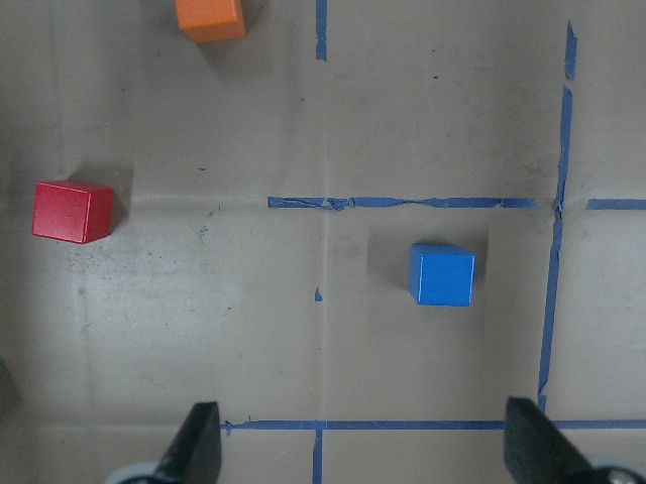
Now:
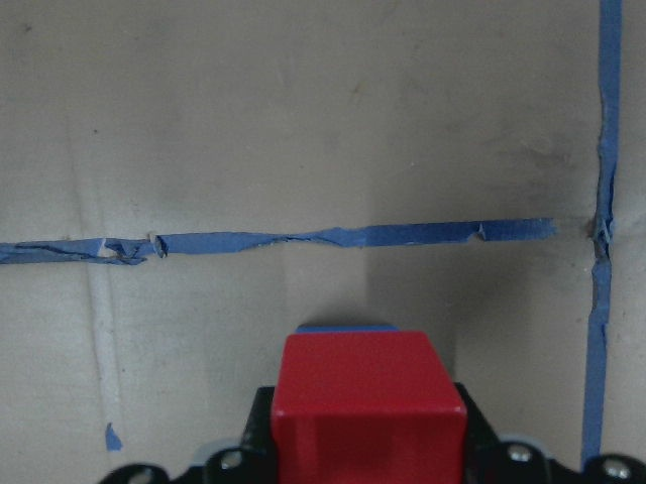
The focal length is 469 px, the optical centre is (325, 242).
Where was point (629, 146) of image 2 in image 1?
[573, 166]
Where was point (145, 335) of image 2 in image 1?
[340, 244]
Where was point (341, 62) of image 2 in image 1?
[443, 122]
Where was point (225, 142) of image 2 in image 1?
[387, 156]
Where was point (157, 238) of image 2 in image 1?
[351, 198]
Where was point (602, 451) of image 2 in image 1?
[555, 314]
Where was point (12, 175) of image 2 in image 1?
[287, 166]
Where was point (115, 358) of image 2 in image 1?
[324, 255]
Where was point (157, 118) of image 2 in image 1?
[357, 143]
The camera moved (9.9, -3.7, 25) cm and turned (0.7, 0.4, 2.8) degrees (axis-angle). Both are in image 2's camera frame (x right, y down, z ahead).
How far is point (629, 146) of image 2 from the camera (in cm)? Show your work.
In image 1: (573, 166)
Lens distortion: small
Without the rotation = (573, 166) rotated by (-0.7, -0.4, -2.8) degrees = (564, 160)
Disparity in x = 564 - 629 = -65 px
Pixels from centre = 564 - 325 = 239 px
Depth = (focal length * move right - pixels from centre * move ahead) / disparity = (469 * 9.9 - 239 * 25) / (-65) = (4643.1 - 5975) / (-65) = -1331.9 / (-65) = 20.5 cm
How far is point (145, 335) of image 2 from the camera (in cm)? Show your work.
In image 1: (340, 244)
Lens distortion: small
Without the rotation = (340, 244) rotated by (-0.7, -0.4, -2.8) degrees = (337, 249)
Disparity in x = 337 - 145 = 192 px
Pixels from centre = 337 - 325 = 12 px
Depth = (focal length * move right - pixels from centre * move ahead) / disparity = (469 * 9.9 - 12 * 25) / 192 = (4643.1 - 300) / 192 = 4343.1 / 192 = 22.6 cm
